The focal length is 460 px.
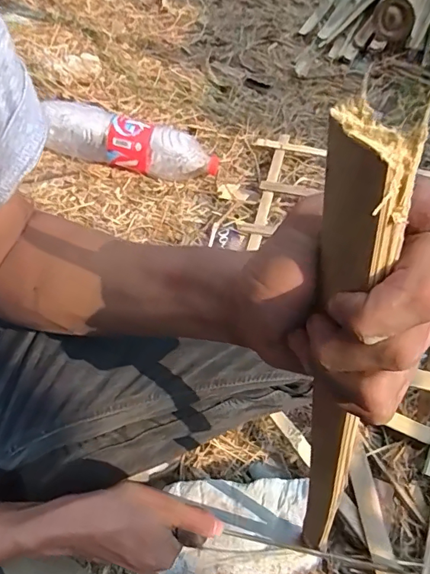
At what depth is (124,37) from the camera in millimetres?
1188

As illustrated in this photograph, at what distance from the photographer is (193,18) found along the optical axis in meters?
1.238

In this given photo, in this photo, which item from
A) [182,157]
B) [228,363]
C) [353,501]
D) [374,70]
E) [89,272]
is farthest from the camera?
[374,70]

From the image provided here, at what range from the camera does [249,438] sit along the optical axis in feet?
2.013

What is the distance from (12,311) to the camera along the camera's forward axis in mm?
330

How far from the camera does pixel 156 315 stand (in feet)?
0.901

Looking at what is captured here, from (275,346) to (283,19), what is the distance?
1.213 metres

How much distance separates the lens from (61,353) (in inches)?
15.00

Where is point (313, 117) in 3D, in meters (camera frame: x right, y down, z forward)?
(0.201, -0.336, 0.978)

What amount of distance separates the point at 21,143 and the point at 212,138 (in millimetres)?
740

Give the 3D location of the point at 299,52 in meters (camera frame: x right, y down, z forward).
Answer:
(0.196, -0.530, 1.131)

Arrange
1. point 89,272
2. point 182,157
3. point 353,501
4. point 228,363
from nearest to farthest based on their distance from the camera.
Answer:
point 89,272 → point 228,363 → point 353,501 → point 182,157

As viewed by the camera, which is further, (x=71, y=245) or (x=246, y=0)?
(x=246, y=0)

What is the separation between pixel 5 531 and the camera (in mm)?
322

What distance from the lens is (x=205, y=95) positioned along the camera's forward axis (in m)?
1.018

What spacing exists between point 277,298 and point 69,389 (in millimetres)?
256

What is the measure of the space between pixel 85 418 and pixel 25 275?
0.135 meters

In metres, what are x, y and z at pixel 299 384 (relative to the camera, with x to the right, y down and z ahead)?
(0.070, 0.081, 0.369)

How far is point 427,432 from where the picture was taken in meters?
0.577

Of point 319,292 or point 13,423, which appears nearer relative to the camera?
point 319,292

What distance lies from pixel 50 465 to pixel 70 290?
0.282 m

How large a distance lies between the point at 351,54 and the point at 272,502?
100.5 cm

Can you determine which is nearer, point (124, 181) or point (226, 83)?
point (124, 181)
